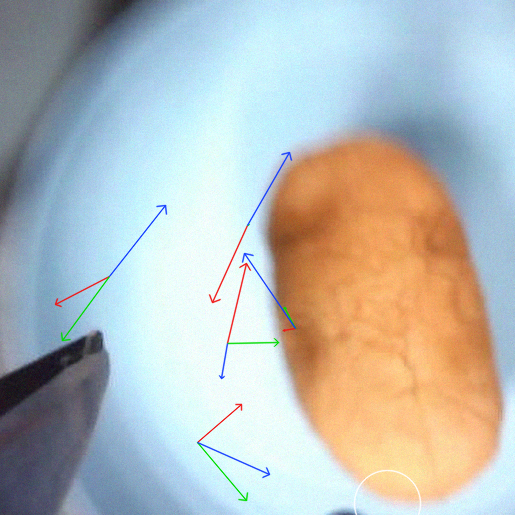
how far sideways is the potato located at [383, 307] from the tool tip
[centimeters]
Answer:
right by 1.1 cm
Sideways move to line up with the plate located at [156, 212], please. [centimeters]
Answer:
left by 5.9 cm
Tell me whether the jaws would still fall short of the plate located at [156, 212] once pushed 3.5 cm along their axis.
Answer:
yes
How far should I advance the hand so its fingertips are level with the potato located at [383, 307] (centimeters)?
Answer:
1.8 cm
